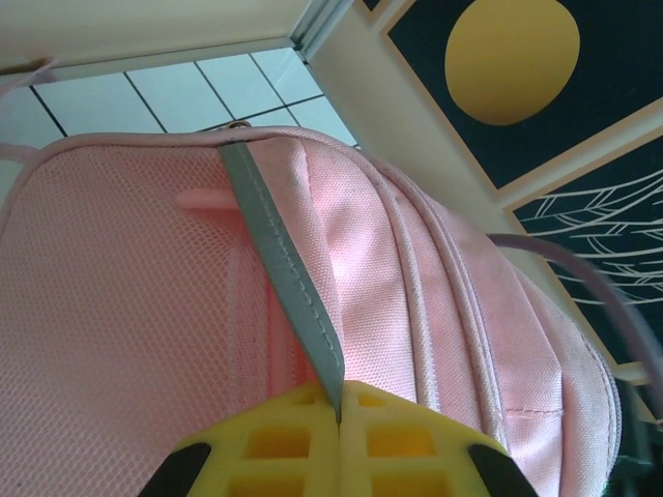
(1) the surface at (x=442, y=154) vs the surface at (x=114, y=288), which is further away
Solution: The surface at (x=442, y=154).
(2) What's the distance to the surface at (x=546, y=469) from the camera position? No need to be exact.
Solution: Around 0.17 metres.
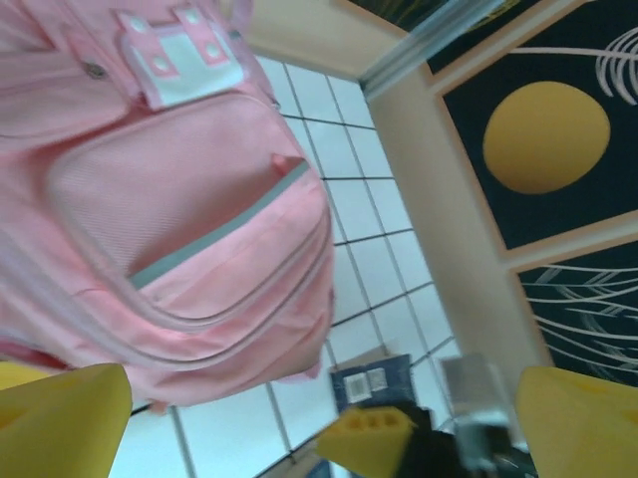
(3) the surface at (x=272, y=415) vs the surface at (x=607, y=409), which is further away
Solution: The surface at (x=272, y=415).
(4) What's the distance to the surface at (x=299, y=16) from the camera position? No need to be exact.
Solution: Around 0.57 metres.
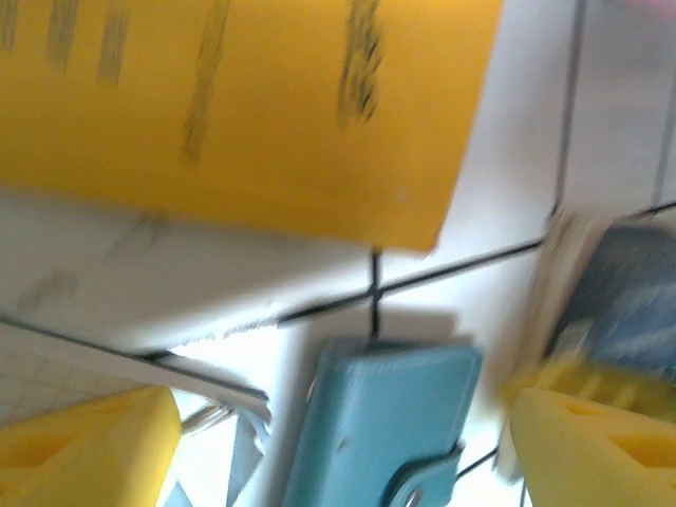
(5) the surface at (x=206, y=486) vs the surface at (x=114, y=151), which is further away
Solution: The surface at (x=206, y=486).
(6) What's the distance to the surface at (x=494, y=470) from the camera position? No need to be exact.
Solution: Around 0.20 metres.
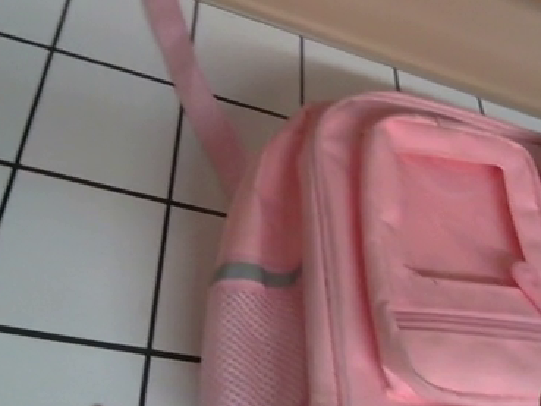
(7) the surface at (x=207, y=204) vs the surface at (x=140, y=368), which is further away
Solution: The surface at (x=207, y=204).
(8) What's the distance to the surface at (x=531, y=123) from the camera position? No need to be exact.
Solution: Around 0.61 metres.
